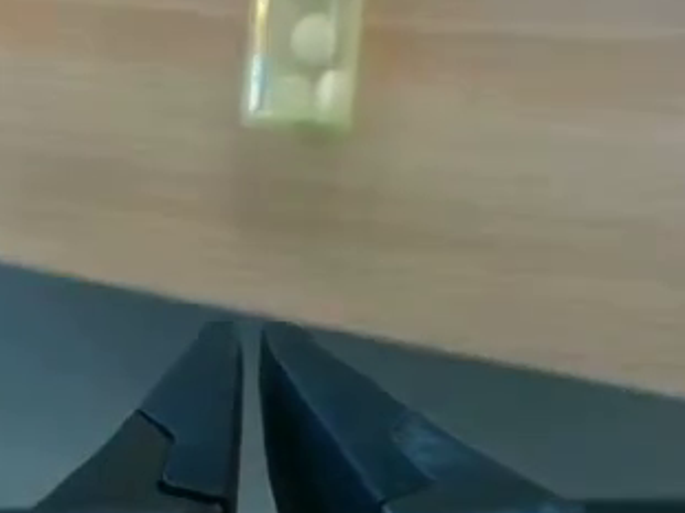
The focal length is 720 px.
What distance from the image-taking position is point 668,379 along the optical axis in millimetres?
143

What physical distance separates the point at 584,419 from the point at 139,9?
0.146 metres

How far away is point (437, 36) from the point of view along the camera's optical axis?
0.498 feet

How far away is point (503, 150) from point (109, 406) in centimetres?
13.3

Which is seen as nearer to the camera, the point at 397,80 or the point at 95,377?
the point at 397,80

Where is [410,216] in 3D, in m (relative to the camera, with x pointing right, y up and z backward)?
(0.013, 0.008, -0.151)

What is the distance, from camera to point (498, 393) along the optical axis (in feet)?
0.633

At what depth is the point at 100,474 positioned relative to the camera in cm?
6.0

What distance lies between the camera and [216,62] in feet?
0.518

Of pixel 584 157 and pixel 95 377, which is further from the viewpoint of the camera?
pixel 95 377

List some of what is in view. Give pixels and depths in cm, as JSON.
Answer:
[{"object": "shelf", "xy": [639, 177], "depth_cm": 14.7}, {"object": "yellow-green bottle", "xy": [309, 9], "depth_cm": 15.5}]

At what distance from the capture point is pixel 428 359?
0.640ft

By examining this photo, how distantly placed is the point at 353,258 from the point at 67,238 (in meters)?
0.067

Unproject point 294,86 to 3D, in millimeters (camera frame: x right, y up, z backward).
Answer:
(-11, 37, -154)

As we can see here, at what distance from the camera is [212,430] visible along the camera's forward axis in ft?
0.232

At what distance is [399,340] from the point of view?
150 mm

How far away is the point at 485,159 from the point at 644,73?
0.104ft
